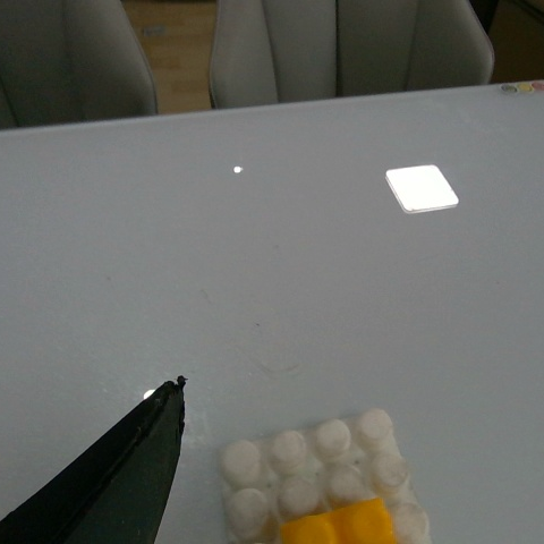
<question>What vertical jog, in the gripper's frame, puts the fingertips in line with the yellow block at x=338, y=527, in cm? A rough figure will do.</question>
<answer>You'd move 18cm down.</answer>
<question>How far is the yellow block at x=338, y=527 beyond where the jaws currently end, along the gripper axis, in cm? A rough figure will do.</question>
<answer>I'd say 7cm.</answer>
